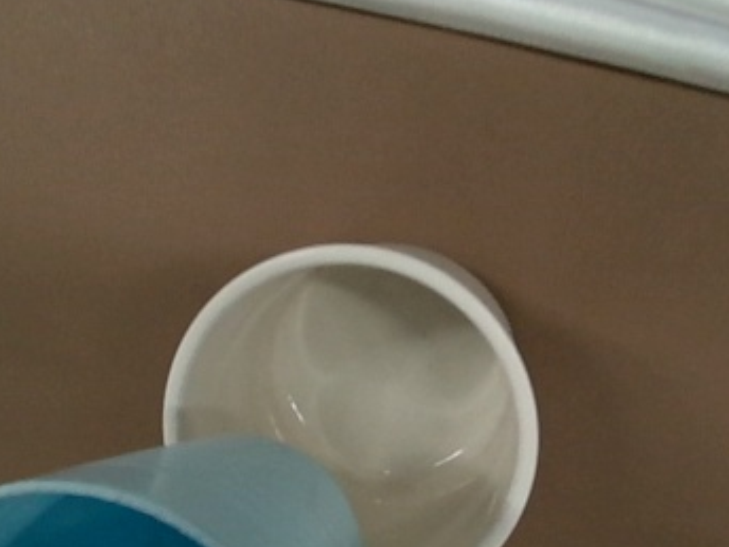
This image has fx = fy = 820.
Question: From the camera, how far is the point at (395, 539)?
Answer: 24.5 cm

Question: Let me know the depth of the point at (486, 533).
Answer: 20.2 cm

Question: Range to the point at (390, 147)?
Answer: 27.7 cm

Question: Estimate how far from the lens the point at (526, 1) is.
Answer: 25.9 cm

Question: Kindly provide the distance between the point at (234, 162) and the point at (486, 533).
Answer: 15.3 cm

